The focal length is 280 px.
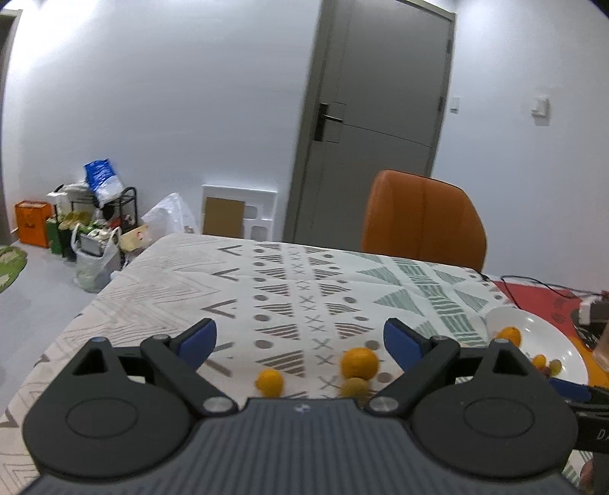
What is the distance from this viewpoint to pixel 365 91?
147.1 cm

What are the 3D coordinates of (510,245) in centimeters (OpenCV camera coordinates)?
(91.2, -4.1, 98.6)

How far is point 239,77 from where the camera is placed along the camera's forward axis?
1394 millimetres

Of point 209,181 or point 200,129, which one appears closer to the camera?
point 200,129

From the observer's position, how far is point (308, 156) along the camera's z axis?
1.63 meters

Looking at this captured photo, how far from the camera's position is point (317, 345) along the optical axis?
29.6cm

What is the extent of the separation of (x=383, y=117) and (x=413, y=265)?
1.35 metres

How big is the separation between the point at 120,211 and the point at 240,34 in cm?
128.4

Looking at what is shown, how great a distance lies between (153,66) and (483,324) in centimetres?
197.9

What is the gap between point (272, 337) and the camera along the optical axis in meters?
0.30

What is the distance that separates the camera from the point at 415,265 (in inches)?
21.85

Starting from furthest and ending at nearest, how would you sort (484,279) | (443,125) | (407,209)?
1. (443,125)
2. (407,209)
3. (484,279)

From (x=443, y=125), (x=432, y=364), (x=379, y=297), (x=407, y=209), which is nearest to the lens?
(x=432, y=364)

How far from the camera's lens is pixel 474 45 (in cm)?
109.6

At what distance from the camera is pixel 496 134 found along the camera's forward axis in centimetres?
105.4

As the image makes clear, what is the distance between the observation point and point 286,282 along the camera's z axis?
418 mm

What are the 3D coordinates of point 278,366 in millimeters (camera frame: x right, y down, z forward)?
(-24, 112, 266)

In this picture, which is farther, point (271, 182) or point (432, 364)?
point (271, 182)

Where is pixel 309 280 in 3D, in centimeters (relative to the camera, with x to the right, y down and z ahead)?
(1.1, 3.9, 43.3)

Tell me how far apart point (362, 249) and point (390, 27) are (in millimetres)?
1566

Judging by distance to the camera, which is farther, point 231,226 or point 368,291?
point 231,226

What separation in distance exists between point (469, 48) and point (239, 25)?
1.40m

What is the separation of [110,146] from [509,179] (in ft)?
7.53
